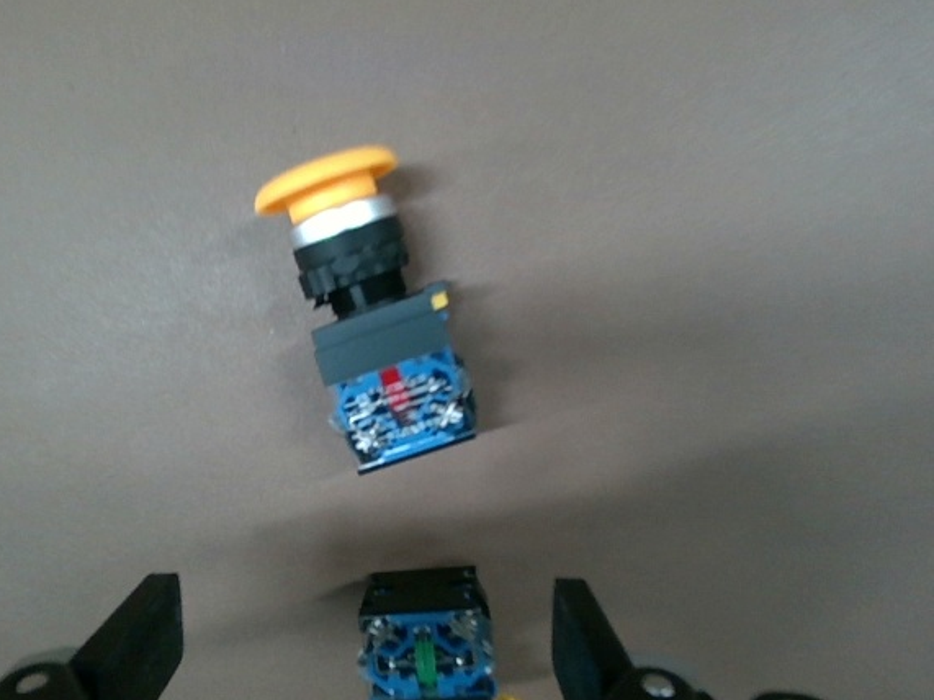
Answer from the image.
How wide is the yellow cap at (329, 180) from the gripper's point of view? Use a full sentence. The width of the yellow cap at (329, 180) is 1.2 cm.
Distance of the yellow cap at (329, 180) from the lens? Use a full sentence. The yellow cap at (329, 180) sits 15.6 cm from the camera.
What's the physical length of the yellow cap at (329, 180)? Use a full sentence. The physical length of the yellow cap at (329, 180) comes to roughly 3.7 cm.
